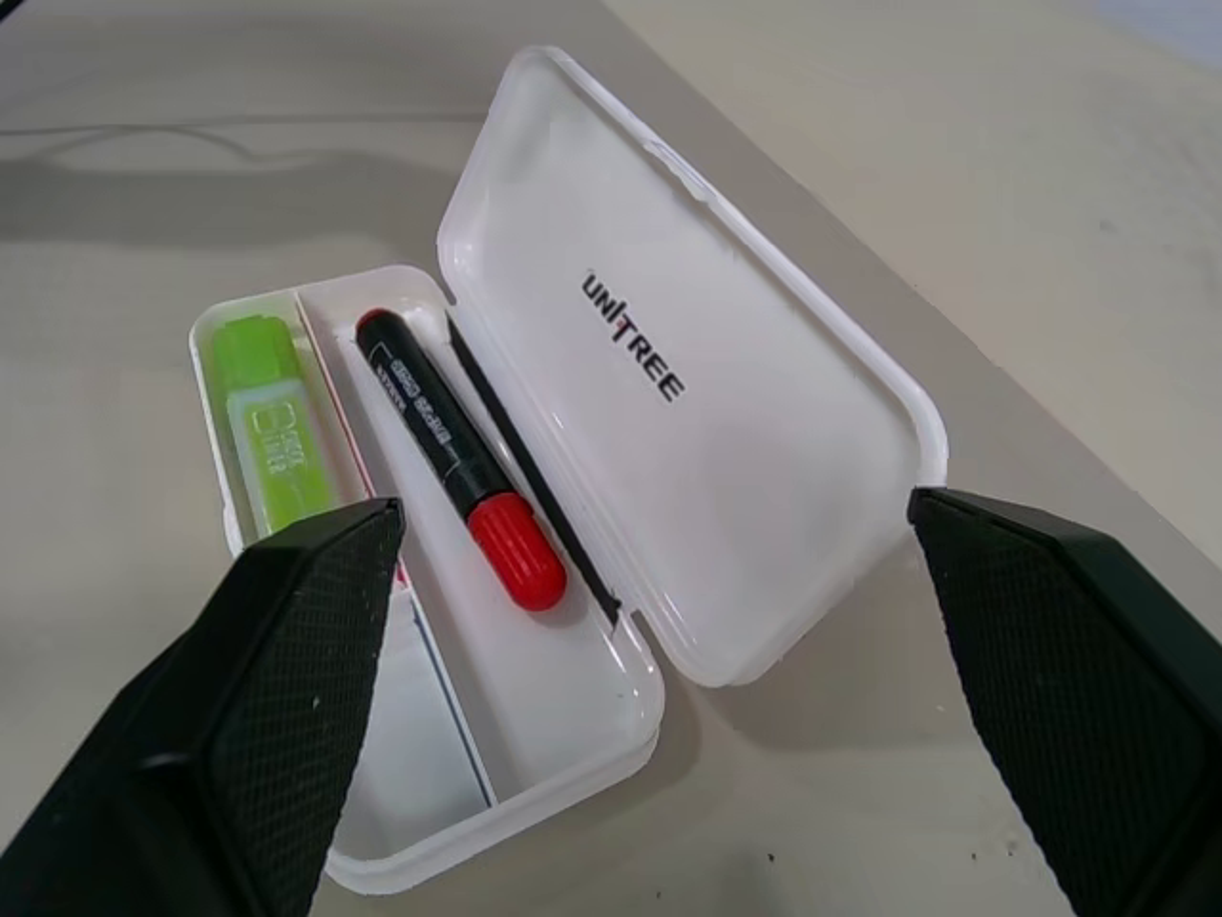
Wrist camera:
Question: Would a person facing the camera see the lime-green marker at <287, 469> to the left of the lid at <732, 447>?
A. no
B. yes
Answer: A

Question: Shove the lid at <732, 447> toward the red marker at <493, 511>: does it go left or right in this picture?
A. right
B. left
Answer: B

